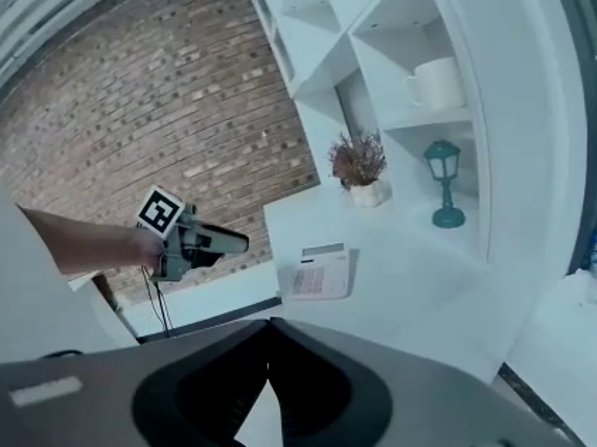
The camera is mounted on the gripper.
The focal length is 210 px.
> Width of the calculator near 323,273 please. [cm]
Somewhere near 10.8cm.
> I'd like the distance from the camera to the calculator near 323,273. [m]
0.426m from the camera.
